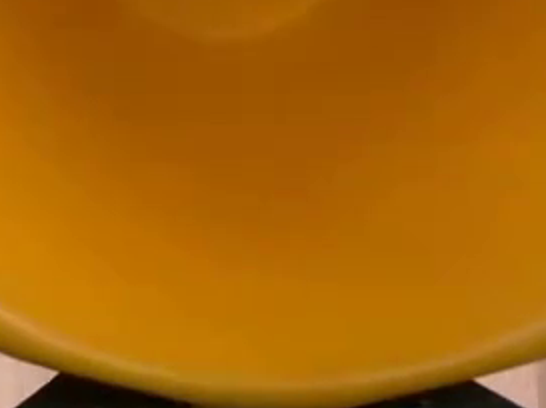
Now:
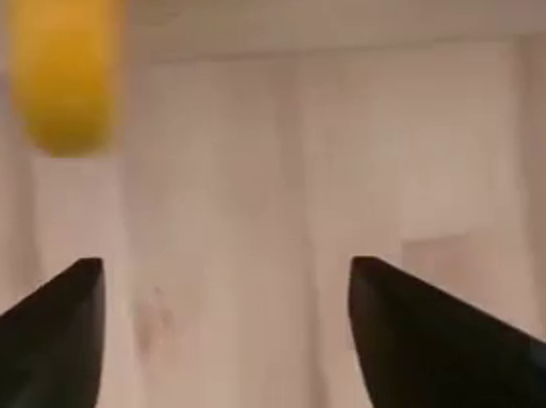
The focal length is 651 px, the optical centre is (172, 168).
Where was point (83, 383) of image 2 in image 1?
on the gripper
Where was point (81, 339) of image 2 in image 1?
on the gripper
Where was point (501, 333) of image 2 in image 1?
on the gripper
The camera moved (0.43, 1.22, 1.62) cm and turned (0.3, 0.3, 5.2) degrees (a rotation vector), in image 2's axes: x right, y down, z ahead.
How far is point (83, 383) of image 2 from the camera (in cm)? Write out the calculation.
Same point in image 1: it moves with the camera, so can't triangulate
Depth ~ 8.8 cm
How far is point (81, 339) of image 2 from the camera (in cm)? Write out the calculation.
Same point in image 1: it moves with the camera, so can't triangulate
Depth ~ 8.5 cm
